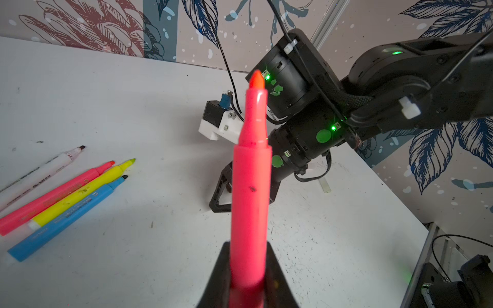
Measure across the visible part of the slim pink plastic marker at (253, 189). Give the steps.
Actual size: about 1.4 cm
Endpoints: (232, 188), (269, 190)
Apparent size = sqrt((269 - 232)^2 + (190 - 188)^2) = 37 px
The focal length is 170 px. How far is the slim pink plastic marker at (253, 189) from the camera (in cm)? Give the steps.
Depth = focal length * actual size / apparent size = 170 * 1.4 / 37 = 6.4 cm
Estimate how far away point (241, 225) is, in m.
0.062
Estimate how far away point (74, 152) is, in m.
0.242
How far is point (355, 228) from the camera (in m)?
0.390
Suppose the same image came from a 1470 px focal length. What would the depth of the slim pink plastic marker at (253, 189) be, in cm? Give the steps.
Depth = focal length * actual size / apparent size = 1470 * 1.4 / 37 = 55.6 cm
